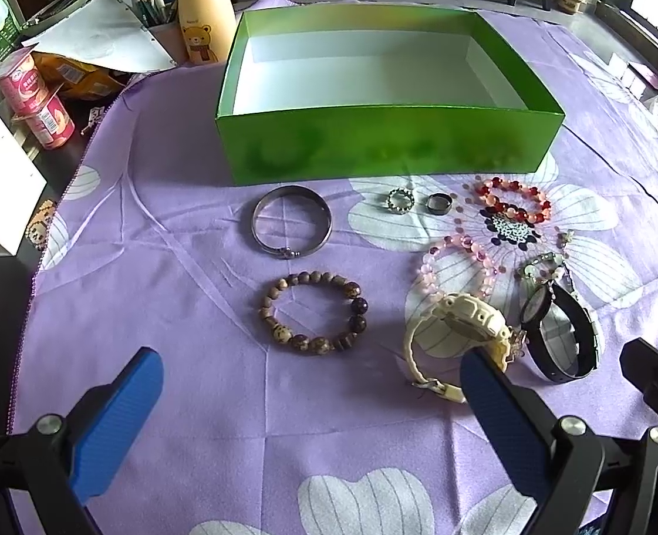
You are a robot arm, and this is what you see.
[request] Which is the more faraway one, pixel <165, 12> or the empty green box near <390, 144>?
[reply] pixel <165, 12>
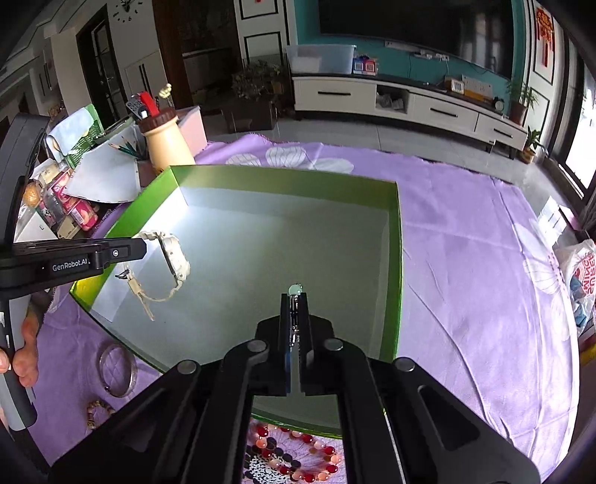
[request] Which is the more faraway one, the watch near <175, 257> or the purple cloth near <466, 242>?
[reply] the purple cloth
